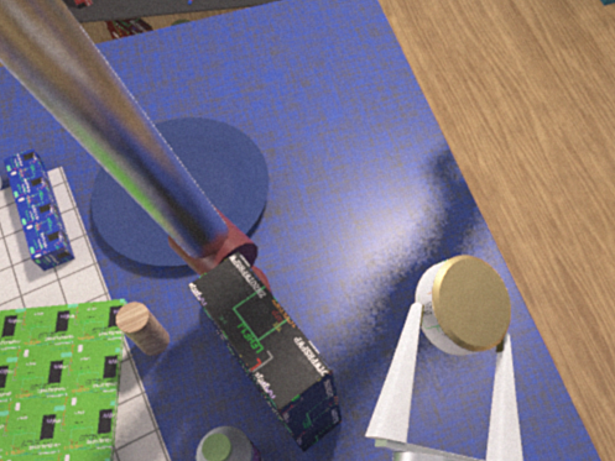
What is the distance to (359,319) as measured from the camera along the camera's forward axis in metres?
0.85

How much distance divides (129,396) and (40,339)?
0.492 ft

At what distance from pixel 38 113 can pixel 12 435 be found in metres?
0.53

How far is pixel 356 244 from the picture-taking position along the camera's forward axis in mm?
906

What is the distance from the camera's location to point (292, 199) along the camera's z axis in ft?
3.13

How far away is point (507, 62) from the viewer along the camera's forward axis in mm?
1864

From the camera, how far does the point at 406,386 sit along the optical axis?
48.5 cm

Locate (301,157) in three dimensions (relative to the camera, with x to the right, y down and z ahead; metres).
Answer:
(-0.008, -0.114, 0.991)

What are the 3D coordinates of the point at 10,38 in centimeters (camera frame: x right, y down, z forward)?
(-17.2, -11.2, 38.7)

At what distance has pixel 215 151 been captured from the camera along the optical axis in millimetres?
1003

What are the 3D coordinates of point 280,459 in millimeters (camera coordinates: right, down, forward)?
(-33, 283, 768)

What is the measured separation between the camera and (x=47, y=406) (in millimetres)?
820

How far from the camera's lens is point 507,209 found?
5.297 ft

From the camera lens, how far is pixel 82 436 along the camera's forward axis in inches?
31.32
